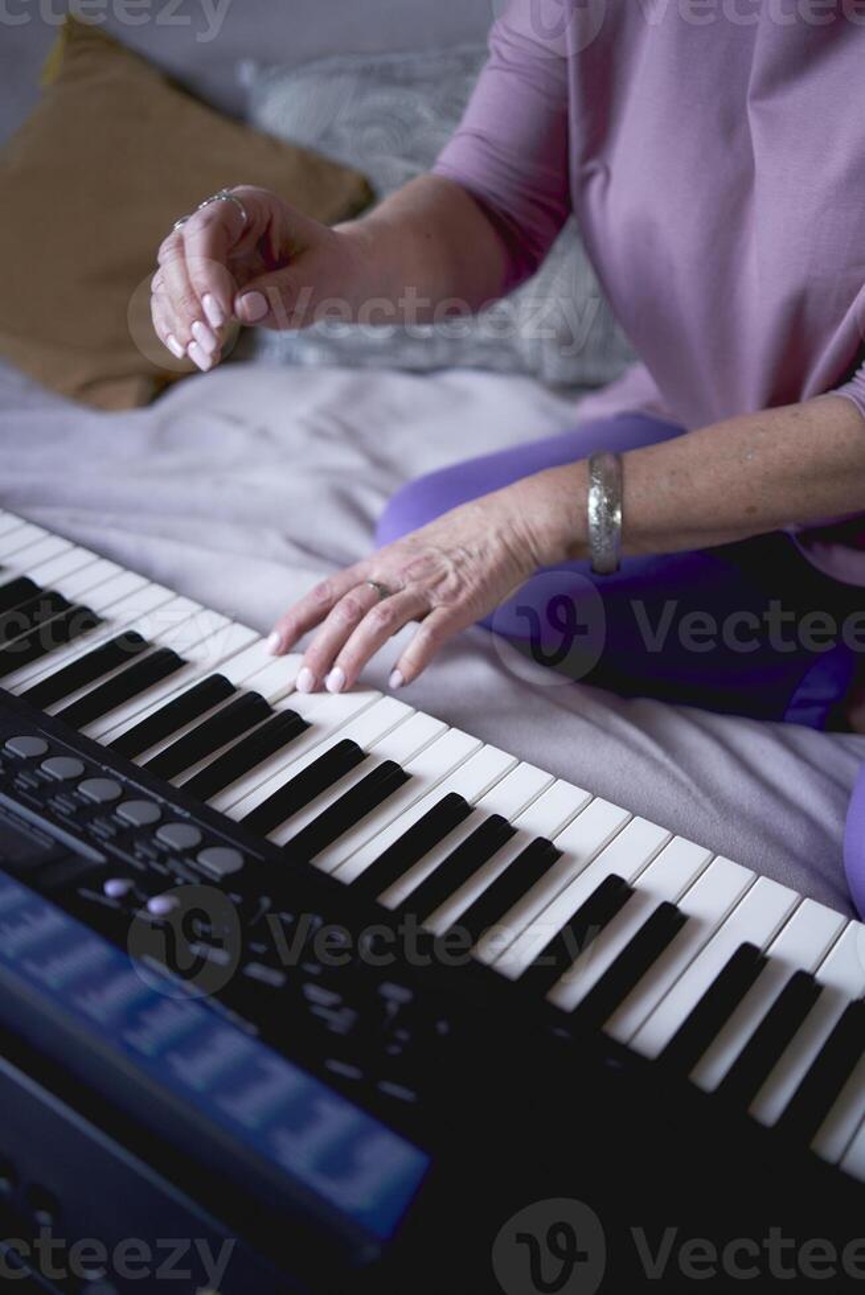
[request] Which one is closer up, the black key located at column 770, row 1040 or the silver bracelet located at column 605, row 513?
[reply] black key
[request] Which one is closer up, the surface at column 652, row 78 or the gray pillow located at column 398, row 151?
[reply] surface at column 652, row 78
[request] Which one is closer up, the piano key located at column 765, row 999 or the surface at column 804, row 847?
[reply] piano key located at column 765, row 999
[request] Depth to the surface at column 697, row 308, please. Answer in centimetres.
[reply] 115.9
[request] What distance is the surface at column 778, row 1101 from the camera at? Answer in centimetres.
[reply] 81.2
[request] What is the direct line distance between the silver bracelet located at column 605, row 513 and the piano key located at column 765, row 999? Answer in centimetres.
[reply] 33.4
